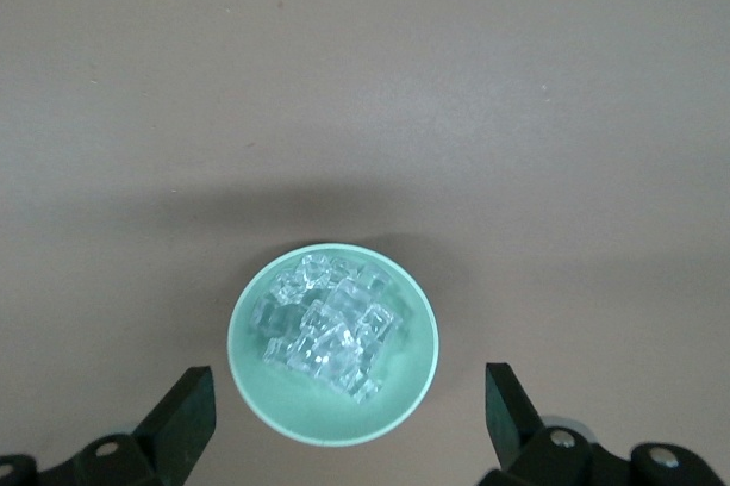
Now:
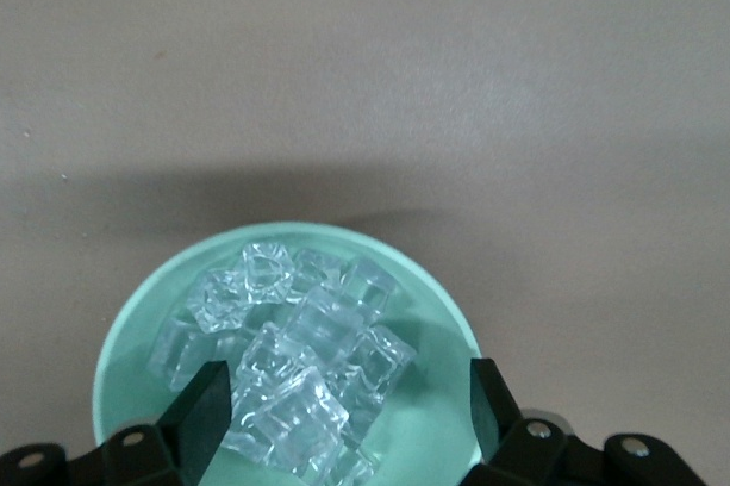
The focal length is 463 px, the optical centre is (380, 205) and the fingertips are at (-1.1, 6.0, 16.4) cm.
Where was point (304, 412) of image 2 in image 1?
[337, 346]
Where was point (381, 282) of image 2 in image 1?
[381, 277]
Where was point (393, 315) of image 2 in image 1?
[388, 295]
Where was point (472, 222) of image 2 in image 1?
[436, 241]
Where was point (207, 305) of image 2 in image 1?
[283, 289]
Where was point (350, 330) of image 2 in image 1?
[363, 303]
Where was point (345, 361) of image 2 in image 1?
[361, 321]
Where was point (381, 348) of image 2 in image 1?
[381, 314]
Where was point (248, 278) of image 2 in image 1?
[305, 274]
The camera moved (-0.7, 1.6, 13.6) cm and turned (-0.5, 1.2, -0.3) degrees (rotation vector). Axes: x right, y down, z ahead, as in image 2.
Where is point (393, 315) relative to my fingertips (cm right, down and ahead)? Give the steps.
Same point in image 1: (388, 295)
Lens distortion: small
Without the rotation = (388, 295) rotated by (0.5, -1.2, 0.3) degrees = (378, 291)
Parallax in y = 291 - 315 = -24 px
Pixels from centre = 291 - 205 = 86 px
Depth = (focal length · move down - pixels from centre · move ahead) / parallax = (463 · 1.6 - 86 · 13.6) / (-24) = (740.8 - 1169.6) / (-24) = -428.8 / (-24) = 17.9 cm
Right of the camera = (x - centre x) · depth / focal length = (393 - 380) · 17.9 / 463 = 0.5 cm
Down from the camera = (y - centre y) · depth / focal length = (315 - 205) · 17.9 / 463 = 4.3 cm
Offset = (right, down, depth) - fingertips = (0.5, 4.3, 17.9) - (-1.1, 6.0, 16.4) = (1.6, -1.7, 1.5) cm
Between the fingers? no
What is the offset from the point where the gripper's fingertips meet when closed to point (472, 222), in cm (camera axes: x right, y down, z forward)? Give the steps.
Same point in image 1: (436, 241)
Lens distortion: small
Without the rotation = (436, 241) rotated by (0.5, -1.2, 0.3) degrees = (426, 237)
Parallax in x = 426 - 472 = -46 px
Pixels from centre = 426 - 380 = 46 px
Depth = (focal length · move right - pixels from centre · move ahead) / parallax = (463 · (-0.7) - 46 · 13.6) / (-46) = (-324.1 - 625.6) / (-46) = -949.7 / (-46) = 20.6 cm
Right of the camera = (x - centre x) · depth / focal length = (472 - 380) · 20.6 / 463 = 4.1 cm
Down from the camera = (y - centre y) · depth / focal length = (222 - 205) · 20.6 / 463 = 0.8 cm
Offset = (right, down, depth) - fingertips = (4.1, 0.8, 20.6) - (-1.1, 6.0, 16.4) = (5.2, -5.2, 4.2) cm
Between the fingers? no
